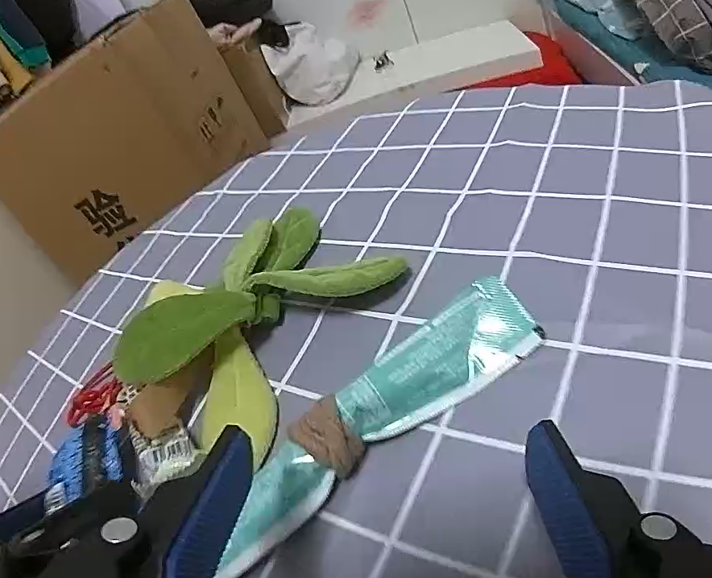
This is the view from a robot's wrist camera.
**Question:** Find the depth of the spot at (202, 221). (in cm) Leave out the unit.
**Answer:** 30.1

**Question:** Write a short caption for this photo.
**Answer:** Gripper over assorted items on a grid-patterned cloth

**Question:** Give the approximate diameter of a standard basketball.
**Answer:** About 24 cm

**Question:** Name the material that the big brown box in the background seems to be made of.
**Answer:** Cardboard

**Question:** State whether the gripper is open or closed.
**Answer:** Open

